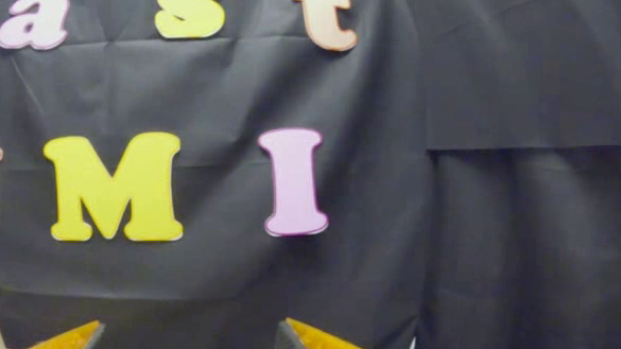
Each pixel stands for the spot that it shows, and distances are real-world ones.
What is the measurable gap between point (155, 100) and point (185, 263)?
0.491m

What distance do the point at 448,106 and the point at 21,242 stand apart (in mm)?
1277

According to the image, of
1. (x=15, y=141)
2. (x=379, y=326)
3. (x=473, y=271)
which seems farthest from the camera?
(x=379, y=326)

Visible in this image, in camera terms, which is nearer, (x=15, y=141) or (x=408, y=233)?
(x=15, y=141)

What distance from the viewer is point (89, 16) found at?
2.469ft

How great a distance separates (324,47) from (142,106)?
55.6 centimetres

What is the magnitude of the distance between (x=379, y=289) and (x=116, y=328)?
76.5cm

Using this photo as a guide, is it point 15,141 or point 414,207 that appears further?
point 414,207

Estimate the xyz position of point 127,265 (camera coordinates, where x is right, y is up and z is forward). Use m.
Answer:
(-0.450, -0.266, 0.751)

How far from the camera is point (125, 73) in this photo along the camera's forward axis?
778 millimetres

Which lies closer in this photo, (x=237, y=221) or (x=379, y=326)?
(x=237, y=221)

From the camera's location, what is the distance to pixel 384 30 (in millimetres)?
1038

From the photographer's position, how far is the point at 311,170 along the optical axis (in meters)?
0.923

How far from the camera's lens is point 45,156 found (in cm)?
69.0

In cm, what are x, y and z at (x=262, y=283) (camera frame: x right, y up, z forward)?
(-11.4, -32.8, 87.0)

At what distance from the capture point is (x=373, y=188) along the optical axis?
0.986m

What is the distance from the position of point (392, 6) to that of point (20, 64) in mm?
1211

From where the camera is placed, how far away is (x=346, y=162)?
961mm

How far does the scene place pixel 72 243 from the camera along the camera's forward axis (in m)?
0.700

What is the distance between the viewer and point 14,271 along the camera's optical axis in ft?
2.021

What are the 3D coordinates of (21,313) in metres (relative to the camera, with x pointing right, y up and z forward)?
(-0.746, -0.439, 0.610)

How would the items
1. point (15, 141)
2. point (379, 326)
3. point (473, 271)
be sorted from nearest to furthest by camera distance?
point (15, 141)
point (473, 271)
point (379, 326)

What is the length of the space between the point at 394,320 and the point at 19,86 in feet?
4.537
